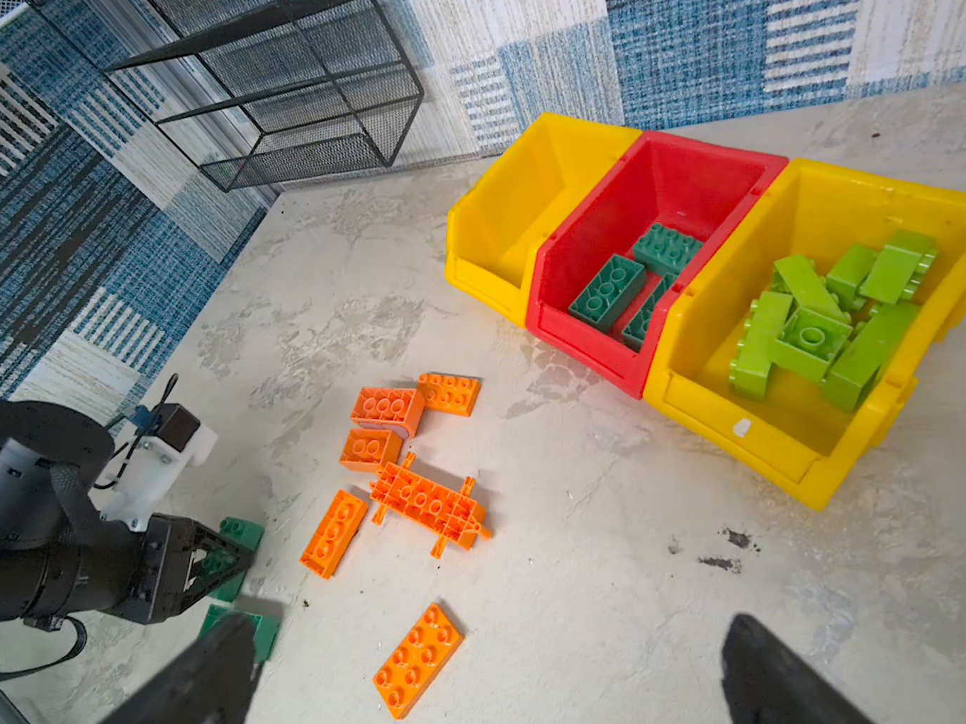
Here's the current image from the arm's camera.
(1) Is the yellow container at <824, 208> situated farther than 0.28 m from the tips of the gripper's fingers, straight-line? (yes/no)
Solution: Yes
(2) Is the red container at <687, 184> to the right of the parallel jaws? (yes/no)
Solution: Yes
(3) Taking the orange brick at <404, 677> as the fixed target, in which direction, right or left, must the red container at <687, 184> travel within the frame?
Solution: Left
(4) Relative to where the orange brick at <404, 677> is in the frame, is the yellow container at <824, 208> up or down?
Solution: Up
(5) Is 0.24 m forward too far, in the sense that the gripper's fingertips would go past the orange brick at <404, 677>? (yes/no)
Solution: Yes
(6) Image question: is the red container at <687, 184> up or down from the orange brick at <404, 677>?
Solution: Up
